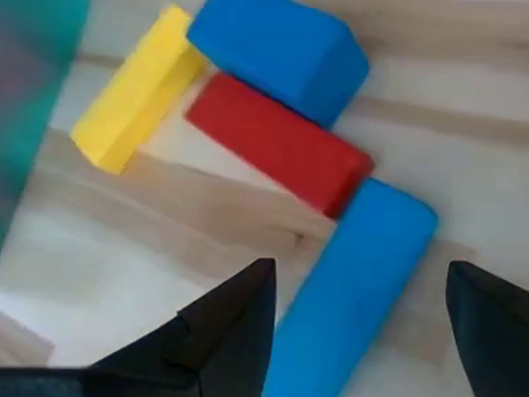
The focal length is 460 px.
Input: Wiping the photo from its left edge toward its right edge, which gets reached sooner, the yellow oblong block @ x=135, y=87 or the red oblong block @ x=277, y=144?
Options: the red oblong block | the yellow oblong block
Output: the yellow oblong block
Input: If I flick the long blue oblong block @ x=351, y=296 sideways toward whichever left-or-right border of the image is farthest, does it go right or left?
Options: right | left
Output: left
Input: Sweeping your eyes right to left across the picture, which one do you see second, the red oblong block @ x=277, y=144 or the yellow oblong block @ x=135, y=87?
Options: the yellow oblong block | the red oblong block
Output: the yellow oblong block
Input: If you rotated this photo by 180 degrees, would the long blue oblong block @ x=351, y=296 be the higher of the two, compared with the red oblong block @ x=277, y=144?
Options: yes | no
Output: yes
